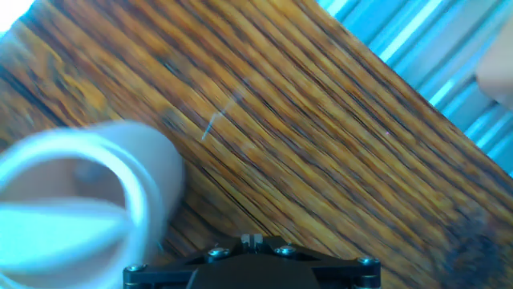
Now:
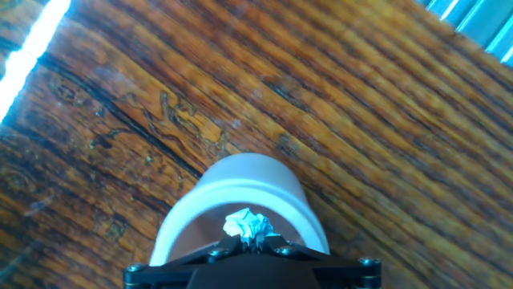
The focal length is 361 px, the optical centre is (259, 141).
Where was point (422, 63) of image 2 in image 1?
[303, 53]
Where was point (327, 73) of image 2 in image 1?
[215, 53]
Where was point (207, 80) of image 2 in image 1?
[95, 48]
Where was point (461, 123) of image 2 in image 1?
[335, 113]
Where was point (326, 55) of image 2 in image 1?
[215, 35]
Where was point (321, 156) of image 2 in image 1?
[204, 131]
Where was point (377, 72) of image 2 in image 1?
[264, 58]
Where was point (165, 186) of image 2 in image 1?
hidden
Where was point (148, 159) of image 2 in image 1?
[29, 119]
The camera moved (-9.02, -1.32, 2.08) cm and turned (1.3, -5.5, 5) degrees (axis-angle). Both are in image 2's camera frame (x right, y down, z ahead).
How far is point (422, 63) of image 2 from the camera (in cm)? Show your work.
Match in image 1: (303, 53)
Lens distortion: small
Corrected for the turn = (303, 53) rotated by (-1.3, 5.5, -5) degrees = (331, 55)
Disparity in x = 331 − 422 = -91 px
Pixels from centre = 331 − 259 = 72 px
Depth = (focal length × move right − pixels from centre × move ahead) / disparity = (361 × (-9.02) − 72 × 2.08) / (-91) = (-3256.22 − 149.76) / (-91) = -3405.98 / (-91) = 37.4 cm
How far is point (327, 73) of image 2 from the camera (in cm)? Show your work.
Match in image 1: (215, 53)
Lens distortion: small
Corrected for the turn = (215, 53) rotated by (-1.3, 5.5, -5) degrees = (243, 65)
Disparity in x = 243 − 327 = -84 px
Pixels from centre = 243 − 259 = -16 px
Depth = (focal length × move right − pixels from centre × move ahead) / disparity = (361 × (-9.02) − (-16) × 2.08) / (-84) = (-3256.22 − (-33.28)) / (-84) = -3222.94 / (-84) = 38.4 cm
